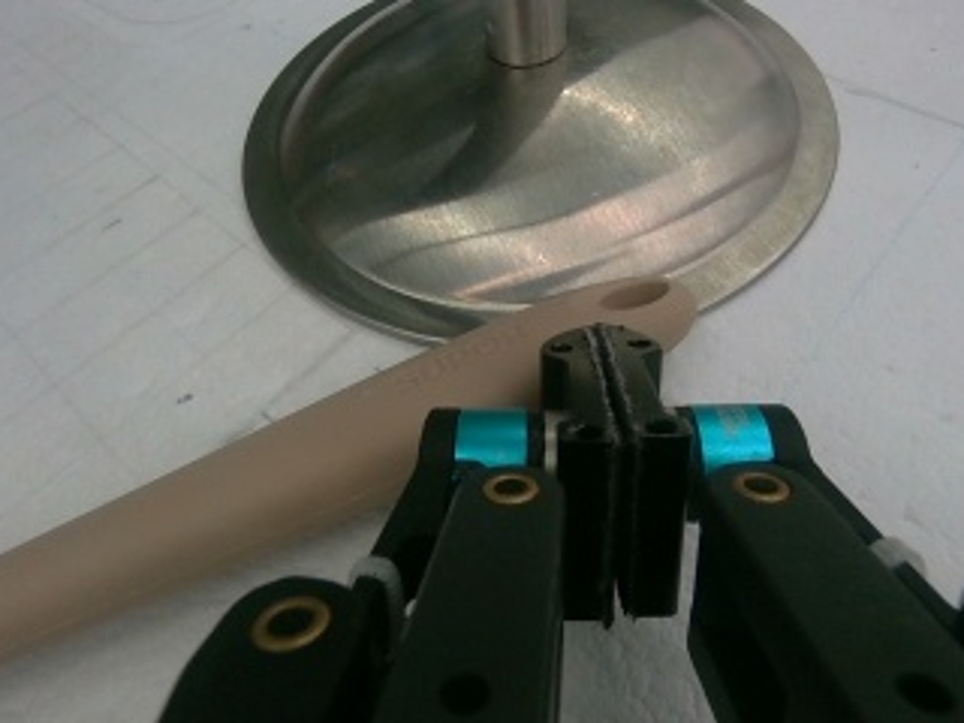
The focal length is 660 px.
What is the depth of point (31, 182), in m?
0.167
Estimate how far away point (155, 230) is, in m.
0.154
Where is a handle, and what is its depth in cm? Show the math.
Position in the image: (188, 510)
Edges: (255, 434), (304, 535)
Apparent size = √((304 − 255)² + (535 − 434)²) = 112 px
Actual size ≈ 1.5 cm
Distance from the camera = focal length × actual size / apparent size = 660 × 1.5 / 112 = 8.8 cm
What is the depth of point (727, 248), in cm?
13.6
